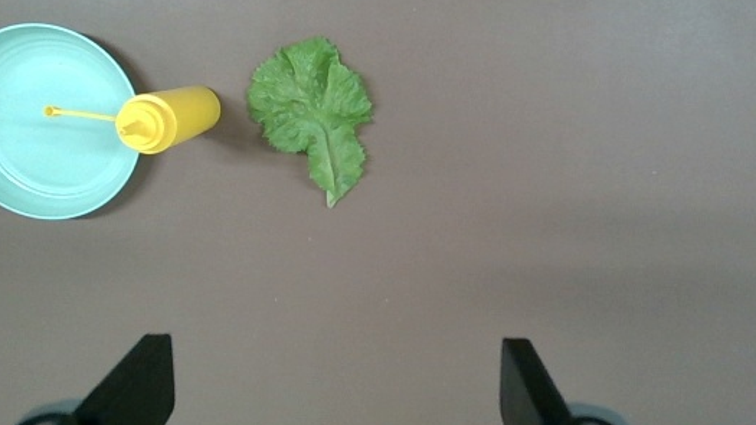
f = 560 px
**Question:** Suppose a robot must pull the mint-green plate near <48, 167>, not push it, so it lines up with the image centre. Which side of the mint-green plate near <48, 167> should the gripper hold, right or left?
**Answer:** right

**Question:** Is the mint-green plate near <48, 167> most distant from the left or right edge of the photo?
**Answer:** right

